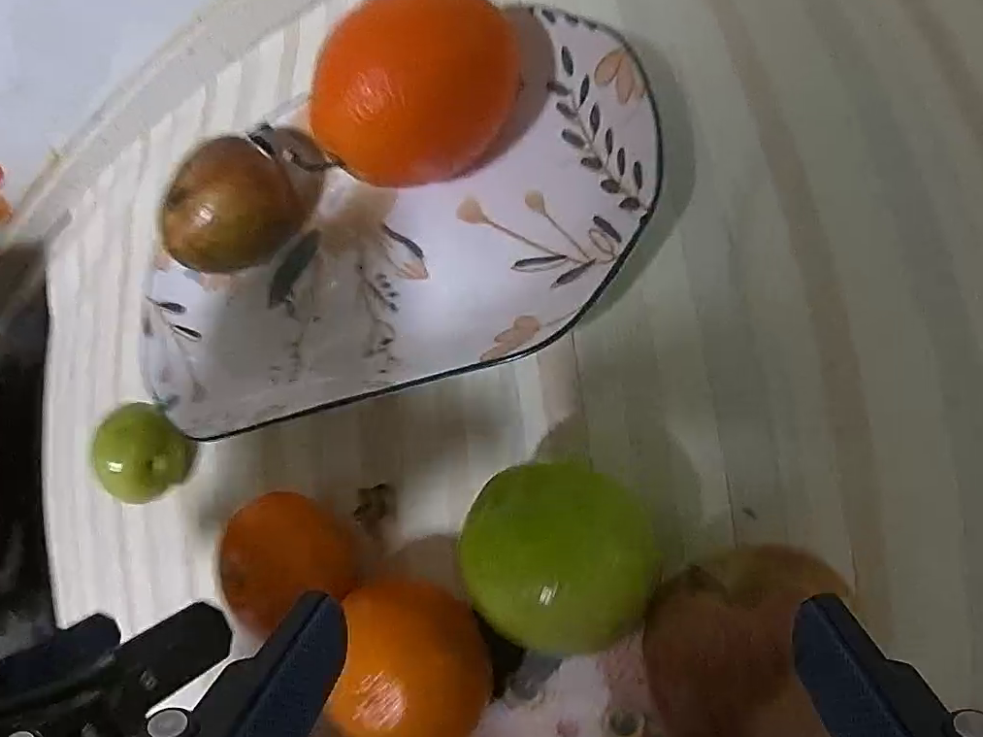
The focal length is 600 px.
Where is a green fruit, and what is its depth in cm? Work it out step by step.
Pixel: (558, 552)
Edge pixels: (465, 520), (649, 594)
Apparent size = √((649 − 465)² + (594 − 520)²) = 198 px
Physical size ≈ 5.7 cm
Depth = focal length × physical size ÷ apparent size = 600 × 5.7 ÷ 198 = 17.3 cm
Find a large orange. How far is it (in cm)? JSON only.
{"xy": [417, 74], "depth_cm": 16.4}
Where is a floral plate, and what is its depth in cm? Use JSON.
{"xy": [396, 288], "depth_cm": 23.2}
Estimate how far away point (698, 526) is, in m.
0.194
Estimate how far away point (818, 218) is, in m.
0.188
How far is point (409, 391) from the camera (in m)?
0.234
